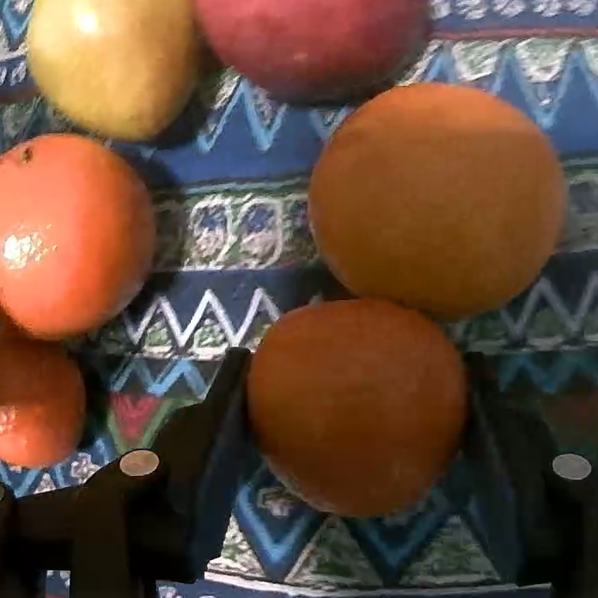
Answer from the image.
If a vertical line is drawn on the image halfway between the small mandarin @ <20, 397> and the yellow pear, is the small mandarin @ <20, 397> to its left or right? left
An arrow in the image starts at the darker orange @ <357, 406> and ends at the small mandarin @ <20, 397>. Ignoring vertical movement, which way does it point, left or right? left
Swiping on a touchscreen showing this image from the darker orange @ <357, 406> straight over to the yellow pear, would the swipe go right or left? left
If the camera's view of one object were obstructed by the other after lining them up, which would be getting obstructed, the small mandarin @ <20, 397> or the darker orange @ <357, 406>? the small mandarin
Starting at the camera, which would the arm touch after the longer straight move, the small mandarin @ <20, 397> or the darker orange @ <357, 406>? the small mandarin
